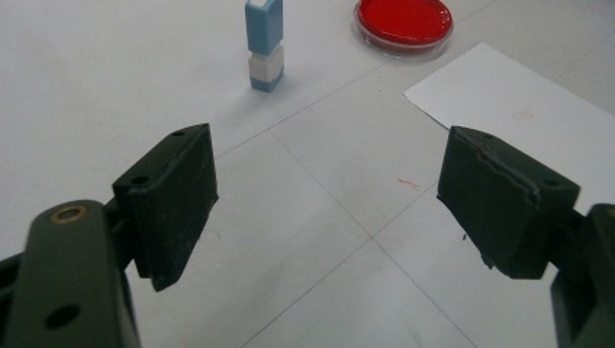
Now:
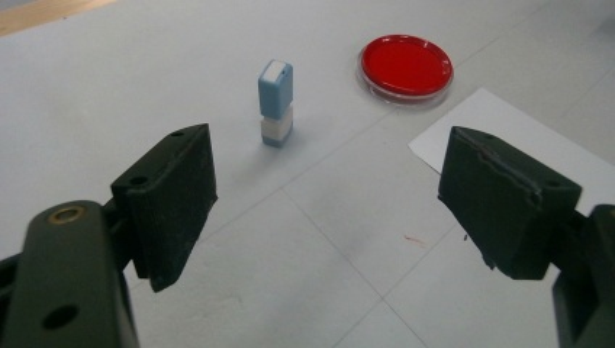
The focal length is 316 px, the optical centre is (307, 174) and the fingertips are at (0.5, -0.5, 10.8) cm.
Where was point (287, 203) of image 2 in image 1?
[275, 144]
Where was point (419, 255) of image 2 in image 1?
[412, 198]
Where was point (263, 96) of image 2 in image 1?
[250, 26]
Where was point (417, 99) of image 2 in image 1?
[414, 48]
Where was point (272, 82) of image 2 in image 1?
[260, 8]
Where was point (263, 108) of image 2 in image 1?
[250, 41]
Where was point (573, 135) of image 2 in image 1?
[578, 90]
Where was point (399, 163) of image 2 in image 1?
[394, 110]
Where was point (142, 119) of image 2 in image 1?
[129, 63]
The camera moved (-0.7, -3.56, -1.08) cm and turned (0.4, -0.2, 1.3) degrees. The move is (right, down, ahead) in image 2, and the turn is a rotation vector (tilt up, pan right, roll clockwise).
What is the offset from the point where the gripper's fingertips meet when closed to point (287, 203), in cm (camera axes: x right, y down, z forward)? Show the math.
In image 1: (275, 144)
Lens distortion: small
Without the rotation = (275, 144) rotated by (-0.4, 0.2, -1.3) degrees = (275, 147)
Disparity in y = 147 - 203 = -56 px
Pixels from centre = 147 - 174 = -27 px
Depth = (focal length · move down - pixels from centre · move ahead) / disparity = (316 · (-3.56) - (-27) · (-1.08)) / (-56) = (-1124.96 - 29.16) / (-56) = -1154.12 / (-56) = 20.6 cm
Right of the camera = (x - centre x) · depth / focal length = (287 - 307) · 20.6 / 316 = -1.3 cm
Down from the camera = (y - centre y) · depth / focal length = (203 - 174) · 20.6 / 316 = 1.9 cm
From the fingertips = (right, down, depth) - fingertips = (-1.3, 1.9, 20.6) - (0.5, -0.5, 10.8) = (-1.8, 2.4, 9.8) cm
Between the fingers? no
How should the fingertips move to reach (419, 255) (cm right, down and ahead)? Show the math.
In image 1: (412, 198)
Lens distortion: small
Without the rotation = (412, 198) rotated by (-0.4, 0.2, -1.3) degrees = (414, 198)
Disparity in y = 198 - 255 = -57 px
Pixels from centre = 198 - 174 = 24 px
Depth = (focal length · move down - pixels from centre · move ahead) / disparity = (316 · (-3.56) - 24 · (-1.08)) / (-57) = (-1124.96 - (-25.92)) / (-57) = -1099.04 / (-57) = 19.3 cm
Right of the camera = (x - centre x) · depth / focal length = (419 - 307) · 19.3 / 316 = 6.8 cm
Down from the camera = (y - centre y) · depth / focal length = (255 - 174) · 19.3 / 316 = 4.9 cm
From the fingertips = (right, down, depth) - fingertips = (6.8, 4.9, 19.3) - (0.5, -0.5, 10.8) = (6.3, 5.4, 8.5) cm
Between the fingers? no
